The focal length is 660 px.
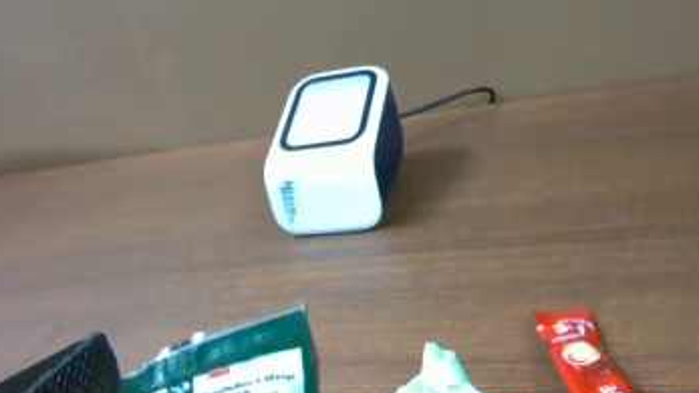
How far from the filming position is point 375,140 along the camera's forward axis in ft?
1.569

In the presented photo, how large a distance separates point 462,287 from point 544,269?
52 mm

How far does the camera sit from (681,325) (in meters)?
0.321

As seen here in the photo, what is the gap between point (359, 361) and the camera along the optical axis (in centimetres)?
37.9

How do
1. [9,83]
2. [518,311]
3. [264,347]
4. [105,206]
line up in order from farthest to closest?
[9,83]
[105,206]
[264,347]
[518,311]

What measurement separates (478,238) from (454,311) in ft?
0.230

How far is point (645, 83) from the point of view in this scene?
21.87 inches

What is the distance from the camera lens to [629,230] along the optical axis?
0.395 meters

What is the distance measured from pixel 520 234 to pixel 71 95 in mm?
564

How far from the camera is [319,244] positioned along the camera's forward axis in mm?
497

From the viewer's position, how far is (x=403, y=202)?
511mm

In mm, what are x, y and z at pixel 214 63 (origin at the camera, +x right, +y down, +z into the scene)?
(-138, -139, 692)

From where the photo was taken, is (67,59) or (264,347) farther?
(67,59)

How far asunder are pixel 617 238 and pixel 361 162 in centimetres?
18.3

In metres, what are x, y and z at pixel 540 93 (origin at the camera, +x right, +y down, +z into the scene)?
(0.184, -0.098, 0.605)

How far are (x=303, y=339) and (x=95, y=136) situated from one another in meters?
0.498

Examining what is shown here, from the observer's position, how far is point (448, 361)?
11.74 inches

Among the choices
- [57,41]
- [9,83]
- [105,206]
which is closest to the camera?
[105,206]

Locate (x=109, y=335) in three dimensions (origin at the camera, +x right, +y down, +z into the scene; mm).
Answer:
(-162, 94, 483)

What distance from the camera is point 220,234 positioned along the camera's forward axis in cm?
55.7

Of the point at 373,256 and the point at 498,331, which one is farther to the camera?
the point at 373,256

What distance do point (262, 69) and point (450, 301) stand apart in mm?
374

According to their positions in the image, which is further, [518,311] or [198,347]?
[198,347]
